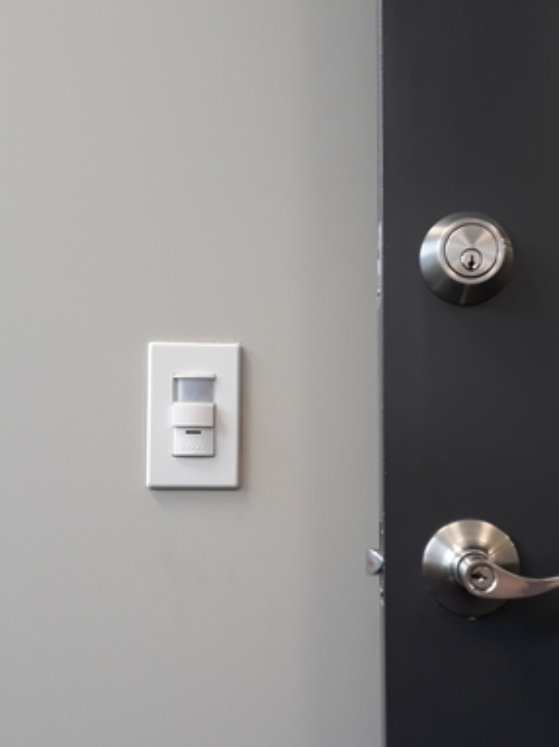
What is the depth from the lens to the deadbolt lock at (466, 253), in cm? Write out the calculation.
Opposite edges: (418, 259), (514, 259)
Real size parallel to the image plane ≈ 6.4 cm
Size in the image = 514 − 418 = 96 px
Focal length ≈ 910 px
Distance from the camera = focal length × real size / size in the image = 910 × 6.4 / 96 = 60.7 cm
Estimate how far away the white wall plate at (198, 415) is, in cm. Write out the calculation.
Opposite edges: (194, 342), (192, 488)
Real size parallel to the image plane ≈ 11.8 cm
Size in the image = √((194 − 192)² + (488 − 342)²) = 146 px
Distance from the camera = focal length × real size / size in the image = 910 × 11.8 / 146 = 73.5 cm
